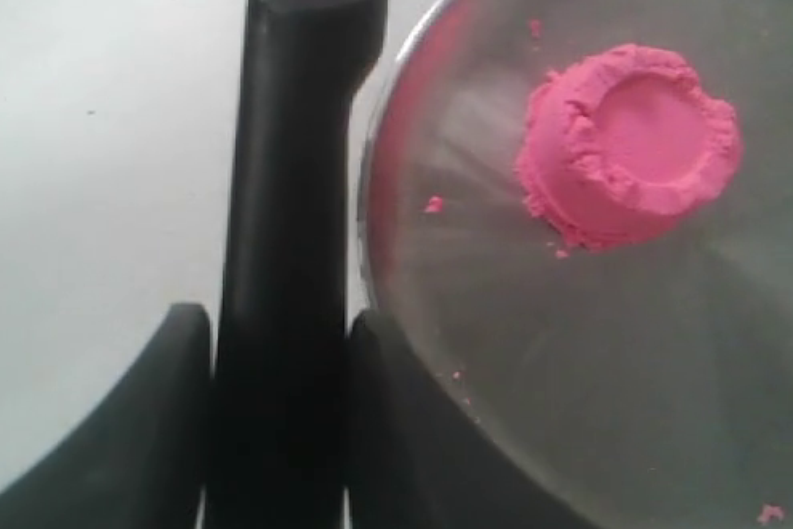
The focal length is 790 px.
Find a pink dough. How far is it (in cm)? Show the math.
Pixel: (628, 145)
Edge pixels: (596, 56), (656, 236)
Apparent size = sqrt((656 - 596)^2 + (236 - 56)^2) = 190 px
Real size ≈ 7.3 cm
Distance = focal length * real size / apparent size = 790 * 7.3 / 190 = 30.4 cm
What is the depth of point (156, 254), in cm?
33.4
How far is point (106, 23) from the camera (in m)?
0.362
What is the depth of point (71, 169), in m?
0.346
